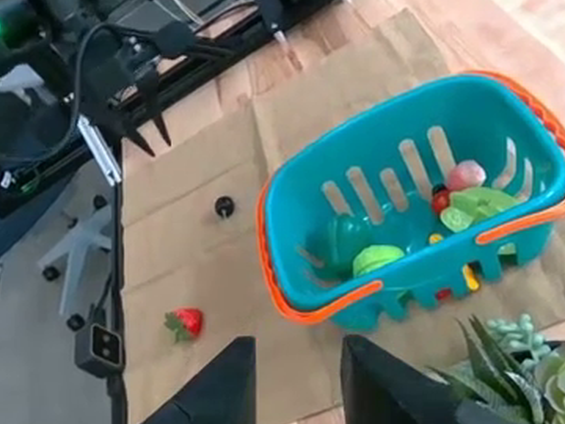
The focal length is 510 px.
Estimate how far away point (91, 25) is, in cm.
46.0
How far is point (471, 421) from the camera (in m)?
0.068
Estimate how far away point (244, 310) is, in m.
0.536
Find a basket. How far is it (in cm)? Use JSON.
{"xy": [366, 173], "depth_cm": 47.8}
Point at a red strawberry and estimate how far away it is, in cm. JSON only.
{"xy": [185, 321], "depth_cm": 53.8}
